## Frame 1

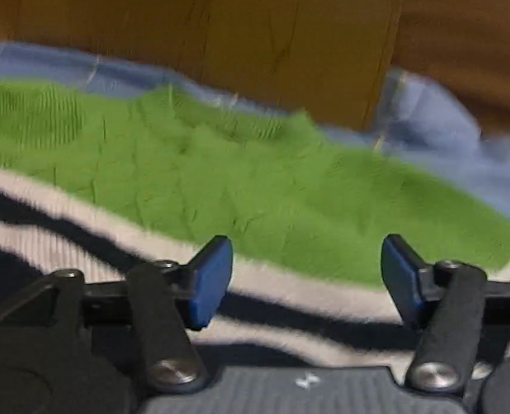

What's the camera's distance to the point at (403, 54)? Roughly 33.1 cm from the viewpoint.
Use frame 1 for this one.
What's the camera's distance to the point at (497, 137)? It's 34.3 cm away.
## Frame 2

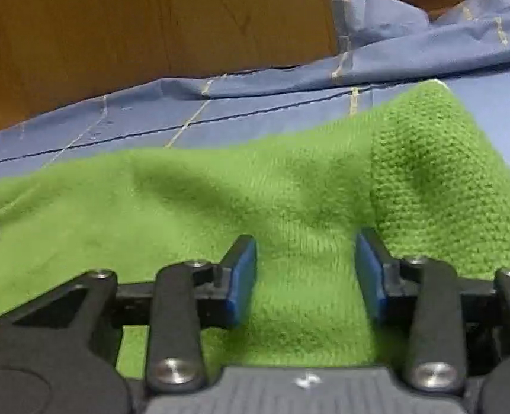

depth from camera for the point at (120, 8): 43.7 cm.
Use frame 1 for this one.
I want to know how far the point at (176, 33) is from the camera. It's roughly 38.6 cm from the lens.
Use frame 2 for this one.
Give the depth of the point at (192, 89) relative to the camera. I'd say 44.5 cm.
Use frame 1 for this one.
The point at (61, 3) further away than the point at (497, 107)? Yes.
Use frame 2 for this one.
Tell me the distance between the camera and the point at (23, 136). Estimated at 53.6 cm.
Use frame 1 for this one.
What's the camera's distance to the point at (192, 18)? Close to 37.5 cm.
